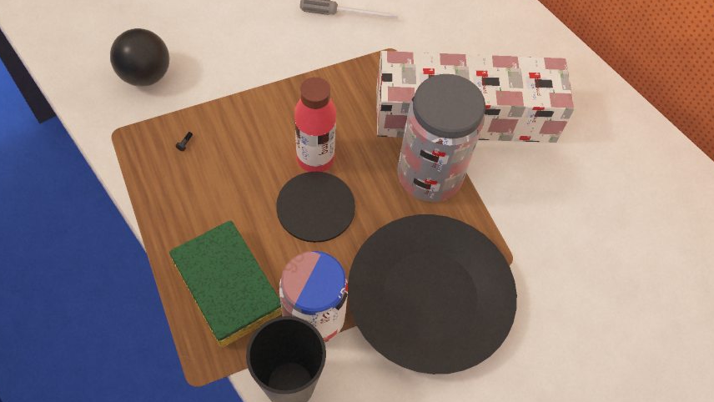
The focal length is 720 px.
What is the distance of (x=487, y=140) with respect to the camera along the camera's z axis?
0.849m

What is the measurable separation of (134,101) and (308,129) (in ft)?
0.798

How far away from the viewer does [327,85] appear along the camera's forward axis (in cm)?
71.6

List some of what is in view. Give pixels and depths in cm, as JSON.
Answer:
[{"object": "ball", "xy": [139, 57], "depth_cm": 80.8}, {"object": "jar", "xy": [315, 292], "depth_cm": 64.2}, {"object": "plate", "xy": [432, 293], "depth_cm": 74.8}, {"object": "bottle", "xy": [315, 126], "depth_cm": 73.5}]

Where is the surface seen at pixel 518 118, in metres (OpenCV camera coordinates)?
(0.182, -0.093, 0.808)

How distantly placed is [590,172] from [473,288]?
213mm

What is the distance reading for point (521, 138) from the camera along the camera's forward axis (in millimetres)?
844

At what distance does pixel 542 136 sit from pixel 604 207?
0.353 feet

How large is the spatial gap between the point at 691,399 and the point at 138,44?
696mm

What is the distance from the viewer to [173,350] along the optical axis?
54.77 inches

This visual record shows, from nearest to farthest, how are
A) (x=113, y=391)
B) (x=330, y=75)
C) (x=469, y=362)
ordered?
(x=469, y=362) < (x=330, y=75) < (x=113, y=391)

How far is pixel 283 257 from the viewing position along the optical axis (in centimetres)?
76.3

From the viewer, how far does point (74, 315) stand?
141.5 cm

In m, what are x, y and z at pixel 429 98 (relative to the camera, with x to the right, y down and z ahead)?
(0.071, -0.099, 0.697)

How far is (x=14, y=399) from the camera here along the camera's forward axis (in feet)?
4.375

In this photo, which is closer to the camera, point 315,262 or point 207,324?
point 315,262

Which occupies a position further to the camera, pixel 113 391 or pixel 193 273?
pixel 113 391

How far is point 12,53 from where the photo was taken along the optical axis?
1.430 metres
